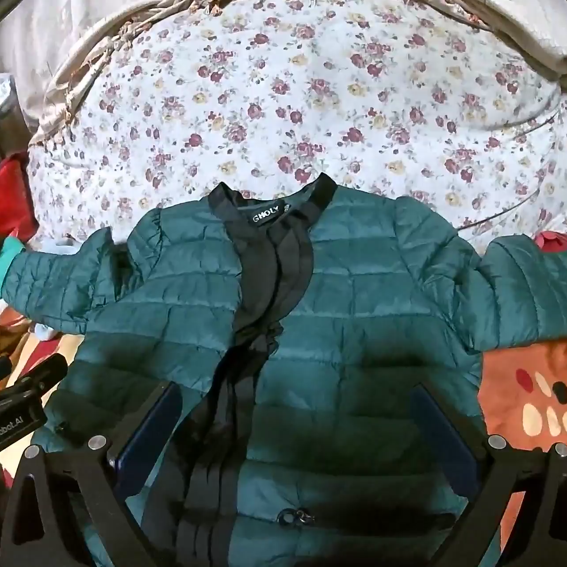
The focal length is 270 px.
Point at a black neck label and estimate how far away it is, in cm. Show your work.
Location: (276, 208)
Opposite edges: (253, 222), (285, 203)
Size in the image = √((285 − 253)² + (222 − 203)²) = 37 px
Real size ≈ 4.8 cm
Depth = focal length × real size / size in the image = 270 × 4.8 / 37 = 35.0 cm
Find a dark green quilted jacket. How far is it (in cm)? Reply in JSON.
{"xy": [295, 318], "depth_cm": 26.4}
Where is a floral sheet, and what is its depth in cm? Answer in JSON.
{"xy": [391, 96], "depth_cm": 30.8}
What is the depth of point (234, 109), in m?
0.344
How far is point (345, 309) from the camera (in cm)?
26.3
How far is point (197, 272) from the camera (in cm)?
32.7
